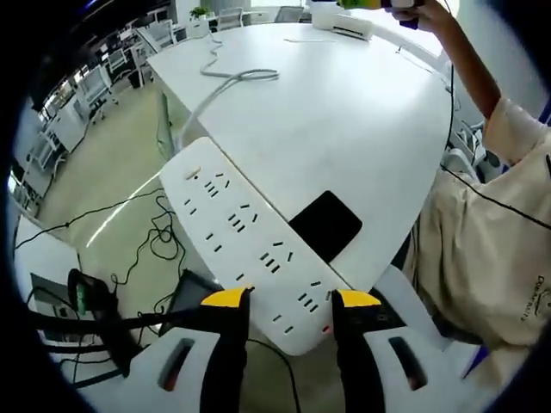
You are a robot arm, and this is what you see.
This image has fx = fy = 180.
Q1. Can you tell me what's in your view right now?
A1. My gripper's yellow-tipped fingers are at a white power strip by the edge of a white table, with a black square next to it and a person on the right.

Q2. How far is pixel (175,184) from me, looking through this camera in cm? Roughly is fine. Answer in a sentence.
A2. Measured from the camera, pixel (175,184) is 15 centimeters away.

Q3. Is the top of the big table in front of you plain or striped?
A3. Plain

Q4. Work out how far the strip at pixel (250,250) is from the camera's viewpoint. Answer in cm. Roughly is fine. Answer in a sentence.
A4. From where the picture was taken, the strip at pixel (250,250) is about 13 centimeters away.

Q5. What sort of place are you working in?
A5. I'm in a bright office with white desks and chairs.

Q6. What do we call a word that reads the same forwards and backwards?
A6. A palindrome

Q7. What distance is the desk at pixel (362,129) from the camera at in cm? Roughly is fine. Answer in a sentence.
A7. The scene depth at the desk at pixel (362,129) is 22 centimeters.

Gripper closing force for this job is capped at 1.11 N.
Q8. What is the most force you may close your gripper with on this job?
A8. 1.11 N

